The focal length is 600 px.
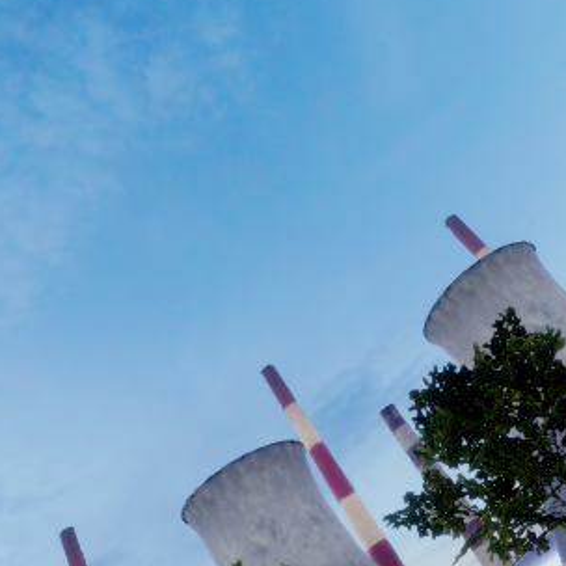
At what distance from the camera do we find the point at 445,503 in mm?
17011

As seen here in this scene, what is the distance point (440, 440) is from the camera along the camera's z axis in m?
18.2

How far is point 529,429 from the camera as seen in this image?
15.9 metres

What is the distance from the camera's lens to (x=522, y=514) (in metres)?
16.2

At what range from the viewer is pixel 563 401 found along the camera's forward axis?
15309 mm

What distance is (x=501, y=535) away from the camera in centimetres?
1590

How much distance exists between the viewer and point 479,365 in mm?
16862

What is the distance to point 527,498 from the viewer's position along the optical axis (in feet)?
58.9
